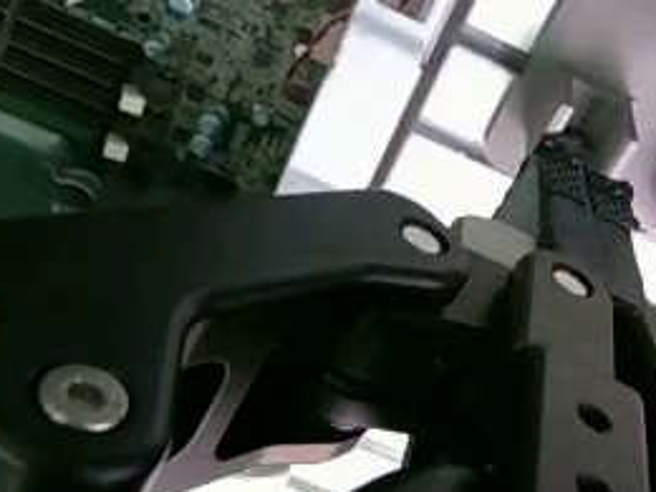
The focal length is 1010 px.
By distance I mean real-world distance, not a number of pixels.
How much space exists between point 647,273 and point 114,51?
223mm

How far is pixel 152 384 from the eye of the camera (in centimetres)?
7.9

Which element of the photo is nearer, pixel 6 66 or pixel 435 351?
pixel 435 351

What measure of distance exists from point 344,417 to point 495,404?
18 millimetres

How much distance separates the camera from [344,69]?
201 mm

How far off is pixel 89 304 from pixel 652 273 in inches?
13.86

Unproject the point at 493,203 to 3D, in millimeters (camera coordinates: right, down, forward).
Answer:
(67, -17, 399)

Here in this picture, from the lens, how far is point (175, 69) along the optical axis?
37.0cm

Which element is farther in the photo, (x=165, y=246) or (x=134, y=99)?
(x=134, y=99)

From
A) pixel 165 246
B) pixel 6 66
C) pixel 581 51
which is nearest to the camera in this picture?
pixel 165 246

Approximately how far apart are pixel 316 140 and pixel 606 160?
0.16m

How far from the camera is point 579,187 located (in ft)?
0.50

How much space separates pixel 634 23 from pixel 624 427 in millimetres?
286

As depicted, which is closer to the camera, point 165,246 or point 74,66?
point 165,246

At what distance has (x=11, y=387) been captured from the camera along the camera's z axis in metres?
0.07

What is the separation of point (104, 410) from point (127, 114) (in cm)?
30.5

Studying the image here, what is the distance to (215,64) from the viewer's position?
14.50 inches

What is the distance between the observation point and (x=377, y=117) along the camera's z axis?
0.20 meters

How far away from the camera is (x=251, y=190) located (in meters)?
0.39

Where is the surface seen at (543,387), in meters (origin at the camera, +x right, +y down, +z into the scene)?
(0.020, 0.013, 0.092)

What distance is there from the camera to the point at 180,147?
0.39m

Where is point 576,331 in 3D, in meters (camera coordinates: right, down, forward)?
(0.027, 0.009, 0.105)

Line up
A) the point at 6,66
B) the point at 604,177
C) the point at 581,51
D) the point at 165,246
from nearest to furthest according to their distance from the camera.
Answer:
the point at 165,246, the point at 604,177, the point at 581,51, the point at 6,66
